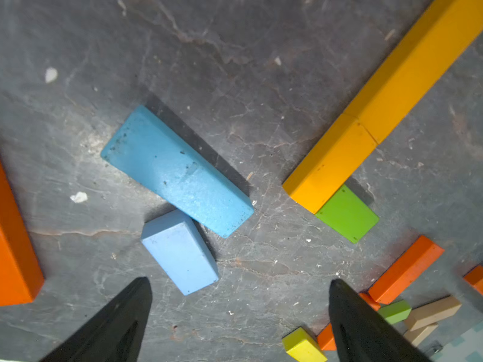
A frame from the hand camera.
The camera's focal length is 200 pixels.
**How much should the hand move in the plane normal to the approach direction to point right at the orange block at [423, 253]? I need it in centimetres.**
right by 20, down by 8

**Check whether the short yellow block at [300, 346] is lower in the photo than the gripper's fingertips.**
Yes.

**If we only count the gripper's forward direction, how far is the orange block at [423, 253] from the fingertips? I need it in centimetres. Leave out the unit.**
10

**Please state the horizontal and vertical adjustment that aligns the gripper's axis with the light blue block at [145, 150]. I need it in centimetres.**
left by 5, up by 5

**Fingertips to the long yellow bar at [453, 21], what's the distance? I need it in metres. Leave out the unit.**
0.17

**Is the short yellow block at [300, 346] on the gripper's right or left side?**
right

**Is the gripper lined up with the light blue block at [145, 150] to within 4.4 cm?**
No.

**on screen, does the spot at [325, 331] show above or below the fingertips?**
Below.

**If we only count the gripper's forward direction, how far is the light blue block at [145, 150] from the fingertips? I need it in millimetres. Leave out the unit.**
31

